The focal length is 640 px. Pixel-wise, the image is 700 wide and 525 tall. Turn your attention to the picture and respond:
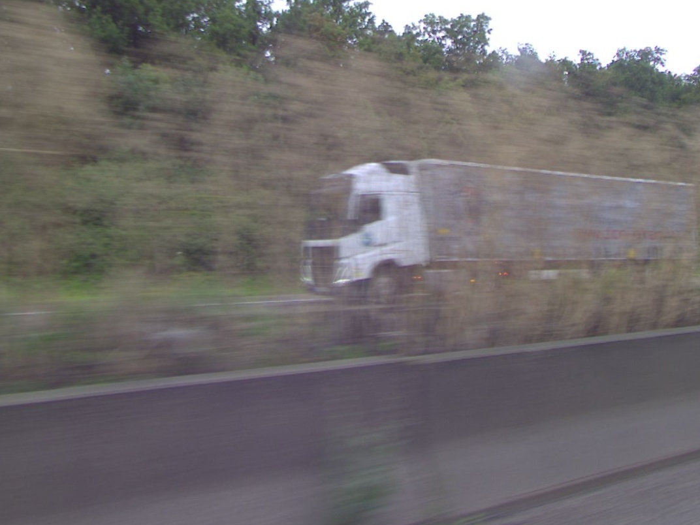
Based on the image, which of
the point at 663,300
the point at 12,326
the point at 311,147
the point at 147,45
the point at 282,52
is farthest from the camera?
the point at 663,300

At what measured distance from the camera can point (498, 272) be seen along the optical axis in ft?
15.9

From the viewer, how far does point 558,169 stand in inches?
205

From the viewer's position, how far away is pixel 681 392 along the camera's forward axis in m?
4.78

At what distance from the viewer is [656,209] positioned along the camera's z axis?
504 centimetres

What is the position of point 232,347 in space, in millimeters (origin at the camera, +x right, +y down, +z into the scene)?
(-642, 445, 3510)

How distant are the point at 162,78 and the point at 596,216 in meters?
3.54

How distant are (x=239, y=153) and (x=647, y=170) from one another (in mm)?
3063

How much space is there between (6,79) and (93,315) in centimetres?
137

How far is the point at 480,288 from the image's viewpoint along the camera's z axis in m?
4.40

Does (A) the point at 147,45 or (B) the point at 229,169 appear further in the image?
(B) the point at 229,169

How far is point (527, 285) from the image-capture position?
4801 mm

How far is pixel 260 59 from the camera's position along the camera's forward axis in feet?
12.4

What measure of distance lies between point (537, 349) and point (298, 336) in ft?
4.89

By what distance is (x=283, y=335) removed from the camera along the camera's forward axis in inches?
155

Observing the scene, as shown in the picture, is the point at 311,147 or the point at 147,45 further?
the point at 311,147

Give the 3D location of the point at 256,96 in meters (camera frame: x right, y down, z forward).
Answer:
(-0.55, -0.94, 3.71)

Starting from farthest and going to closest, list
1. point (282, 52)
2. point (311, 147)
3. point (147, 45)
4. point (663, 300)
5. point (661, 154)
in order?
1. point (661, 154)
2. point (663, 300)
3. point (311, 147)
4. point (282, 52)
5. point (147, 45)

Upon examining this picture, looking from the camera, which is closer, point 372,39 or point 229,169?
point 229,169

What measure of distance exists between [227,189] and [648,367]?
10.1 feet

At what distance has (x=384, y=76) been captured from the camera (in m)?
4.05

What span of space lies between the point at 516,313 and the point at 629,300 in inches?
55.3

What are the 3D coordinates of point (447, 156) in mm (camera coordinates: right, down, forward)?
(719, -757, 4754)
